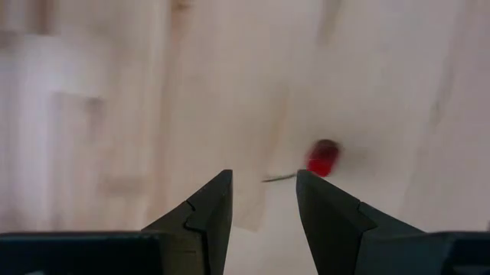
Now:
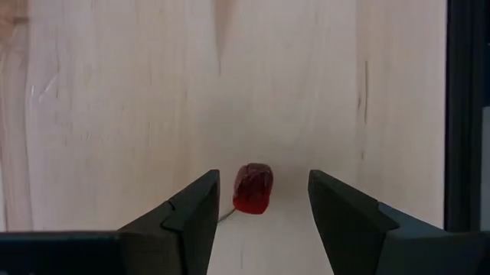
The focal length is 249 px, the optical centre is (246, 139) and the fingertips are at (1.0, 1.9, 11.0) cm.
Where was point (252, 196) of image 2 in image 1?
[319, 163]
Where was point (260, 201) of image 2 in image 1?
[324, 168]
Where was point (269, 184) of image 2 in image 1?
[335, 156]
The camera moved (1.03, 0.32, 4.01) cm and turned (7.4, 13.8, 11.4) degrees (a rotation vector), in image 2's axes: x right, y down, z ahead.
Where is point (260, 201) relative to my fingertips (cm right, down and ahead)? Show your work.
Same point in image 1: (324, 168)
Lens distortion: small, but the shift is too small to rely on once the turn is undone
Depth ≈ 11.7 cm
Right of the camera = (x - centre x) × depth / focal length = (260 - 246) × 11.7 / 249 = 0.7 cm
Down from the camera = (y - centre y) × depth / focal length = (201 - 139) × 11.7 / 249 = 2.9 cm
From the fingertips = (right, down, depth) - fingertips = (0.7, 2.9, 11.7) - (1.0, 1.9, 11.0) = (-0.3, 1.0, 0.7) cm
Between the fingers? maybe
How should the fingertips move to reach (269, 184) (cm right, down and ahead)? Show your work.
Same point in image 1: (335, 156)
Lens distortion: small
Without the rotation = (335, 156) rotated by (-7.4, -13.8, -11.4) degrees = (277, 175)
Shift in y = 175 - 184 = -9 px, too small to triangulate
Depth ≈ 12.4 cm
Right of the camera = (x - centre x) × depth / focal length = (269 - 246) × 12.4 / 249 = 1.1 cm
Down from the camera = (y - centre y) × depth / focal length = (184 - 139) × 12.4 / 249 = 2.2 cm
From the fingertips = (right, down, depth) - fingertips = (1.1, 2.2, 12.4) - (1.0, 1.9, 11.0) = (0.1, 0.3, 1.4) cm
Between the fingers? maybe
